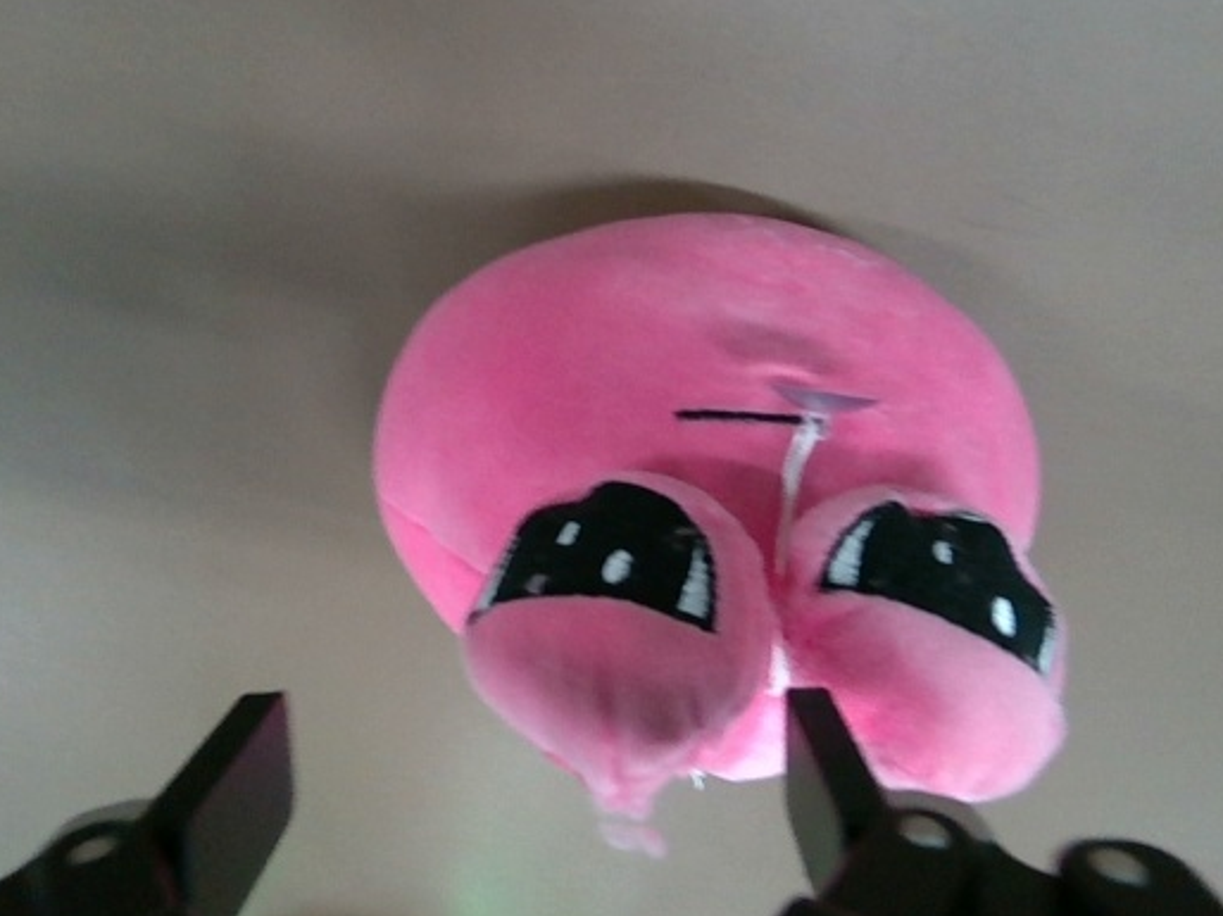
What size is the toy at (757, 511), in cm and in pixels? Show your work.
True span ≈ 17.2 cm
Edge pixels: (387, 532), (1036, 496)
Apparent span = √((1036 − 387)² + (532 − 496)²) = 650 px
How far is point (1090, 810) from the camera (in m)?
0.439
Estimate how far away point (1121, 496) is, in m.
0.348
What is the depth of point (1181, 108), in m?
0.277
